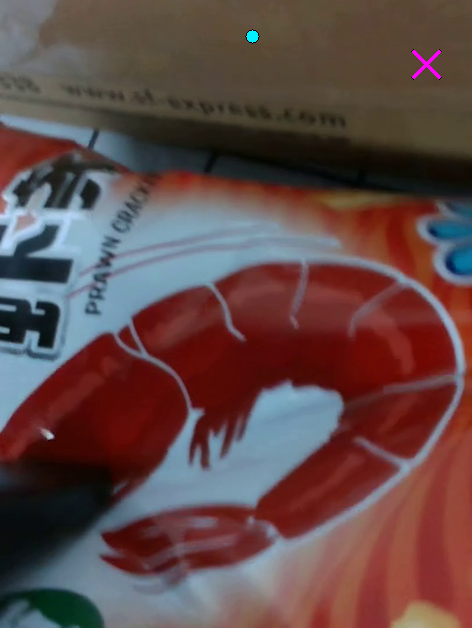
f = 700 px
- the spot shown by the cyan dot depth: 0.156 metres.
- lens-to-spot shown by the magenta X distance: 0.145 metres.
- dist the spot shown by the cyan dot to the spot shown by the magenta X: 0.039 metres.
